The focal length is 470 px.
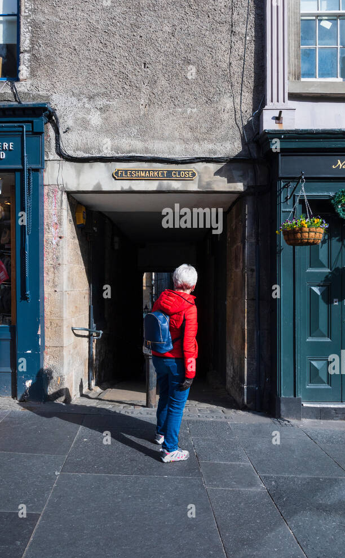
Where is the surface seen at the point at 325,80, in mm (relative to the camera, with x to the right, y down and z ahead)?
(2259, -2943, 6658)

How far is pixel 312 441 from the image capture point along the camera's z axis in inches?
220

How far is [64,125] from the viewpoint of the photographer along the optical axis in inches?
262

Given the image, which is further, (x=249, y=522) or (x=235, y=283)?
(x=235, y=283)

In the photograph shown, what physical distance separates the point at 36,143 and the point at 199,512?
203 inches

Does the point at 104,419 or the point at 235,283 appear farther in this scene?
the point at 235,283

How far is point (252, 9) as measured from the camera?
6467mm

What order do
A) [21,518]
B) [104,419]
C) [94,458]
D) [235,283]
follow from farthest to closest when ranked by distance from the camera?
[235,283] > [104,419] > [94,458] > [21,518]

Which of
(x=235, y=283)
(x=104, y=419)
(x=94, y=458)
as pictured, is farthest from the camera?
(x=235, y=283)

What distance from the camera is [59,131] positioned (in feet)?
21.8

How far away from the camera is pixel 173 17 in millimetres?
6528

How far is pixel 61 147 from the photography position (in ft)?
21.8

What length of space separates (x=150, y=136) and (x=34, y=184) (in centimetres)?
178

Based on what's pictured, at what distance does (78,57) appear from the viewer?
6613 millimetres

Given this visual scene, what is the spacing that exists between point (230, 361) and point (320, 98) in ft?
14.8

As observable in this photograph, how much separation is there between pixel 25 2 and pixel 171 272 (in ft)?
49.5

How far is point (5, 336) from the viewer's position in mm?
6879

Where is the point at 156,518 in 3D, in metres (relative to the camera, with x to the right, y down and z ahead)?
(-0.12, 1.86, 3.82)

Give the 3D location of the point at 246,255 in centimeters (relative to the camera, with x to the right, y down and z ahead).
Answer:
(108, -36, 681)

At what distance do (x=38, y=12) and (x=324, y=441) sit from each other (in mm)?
6945

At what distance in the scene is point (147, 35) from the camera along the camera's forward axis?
21.5ft

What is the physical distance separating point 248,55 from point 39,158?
3353 mm

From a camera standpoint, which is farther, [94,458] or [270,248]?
[270,248]
